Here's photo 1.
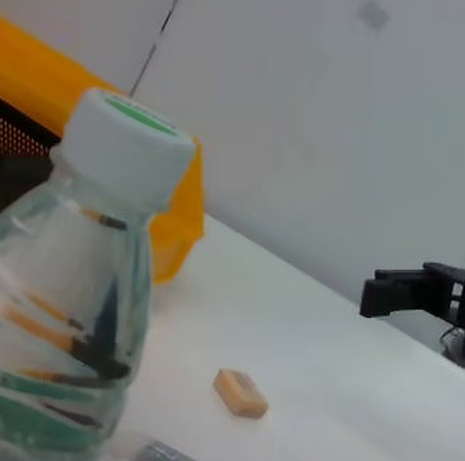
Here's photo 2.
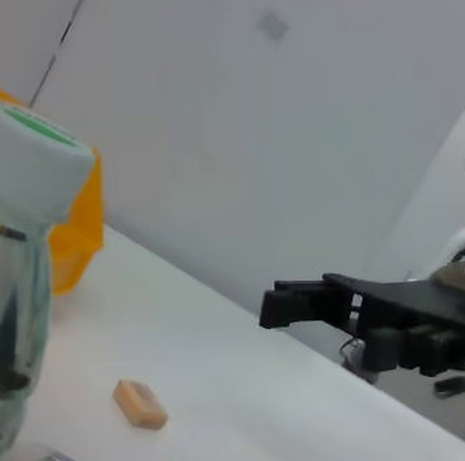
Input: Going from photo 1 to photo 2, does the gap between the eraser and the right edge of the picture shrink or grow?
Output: grow
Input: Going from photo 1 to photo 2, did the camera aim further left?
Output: no
